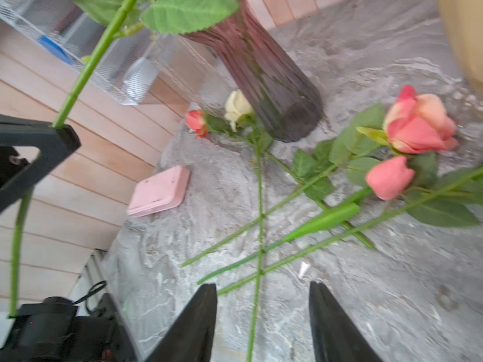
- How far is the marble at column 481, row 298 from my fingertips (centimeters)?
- 19.7 cm
